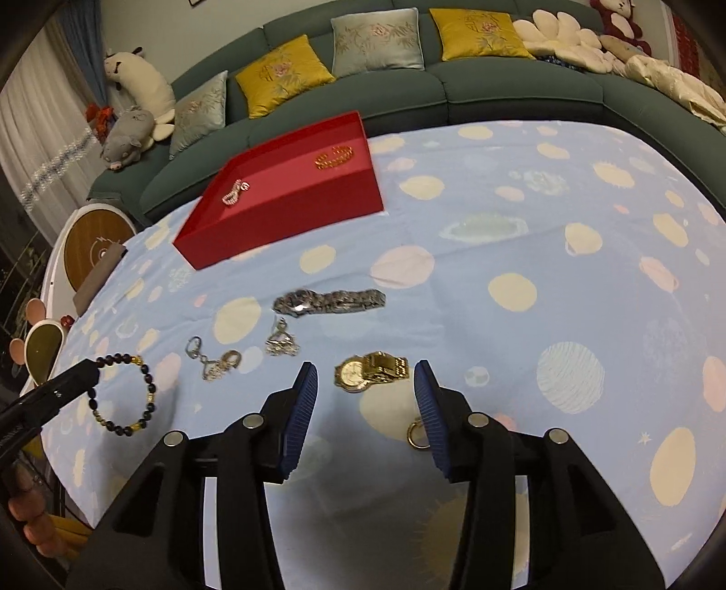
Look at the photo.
<question>What's the z-distance of the point at (336, 228) from the camera?
A) 1461 mm
B) 471 mm
C) 268 mm
D) 830 mm</question>
<answer>C) 268 mm</answer>
<question>How far away from the viewer does the point at (280, 71) sit?
A) 466 mm
B) 935 mm
C) 329 mm
D) 660 mm</question>
<answer>B) 935 mm</answer>
<question>What's the range from the camera to the point at (496, 335)?
A) 311 mm
B) 157 mm</question>
<answer>B) 157 mm</answer>
<question>How far from the camera would you say the point at (132, 392) is?
A) 212 mm
B) 140 mm</question>
<answer>A) 212 mm</answer>
<question>the depth at the point at (206, 496)?
A) 432 mm
B) 776 mm
C) 134 mm
D) 241 mm</question>
<answer>C) 134 mm</answer>
<question>Depth reading at the point at (203, 377)?
A) 200 mm
B) 353 mm</question>
<answer>A) 200 mm</answer>
<question>Camera distance of the point at (475, 216)?
A) 349 mm
B) 146 mm
C) 226 mm</question>
<answer>C) 226 mm</answer>
